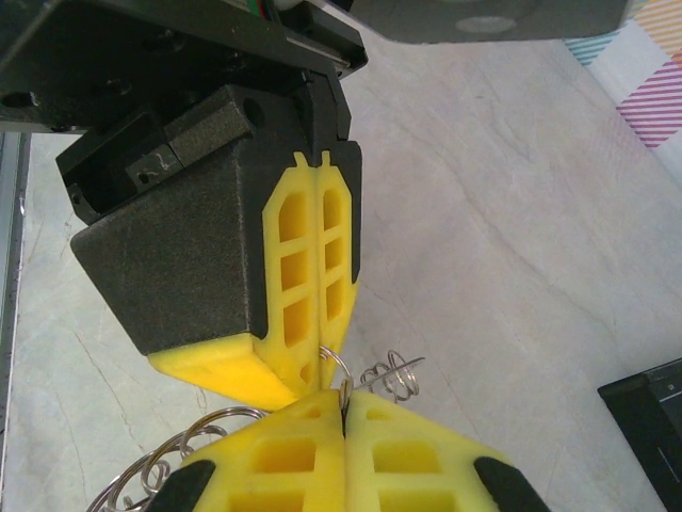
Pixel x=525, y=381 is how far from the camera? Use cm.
Pixel x=525, y=381 sits about 31.1 cm away.
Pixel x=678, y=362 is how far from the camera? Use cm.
Pixel x=678, y=362 sits about 32.0 cm away.
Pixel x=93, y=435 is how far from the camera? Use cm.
Pixel x=93, y=435 sits about 21.1 cm away.
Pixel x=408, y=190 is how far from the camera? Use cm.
Pixel x=408, y=190 sits about 37.8 cm away.
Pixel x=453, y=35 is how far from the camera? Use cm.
Pixel x=453, y=35 sits about 9.0 cm away.
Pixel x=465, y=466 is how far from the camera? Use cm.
Pixel x=465, y=466 sits about 6.1 cm away.
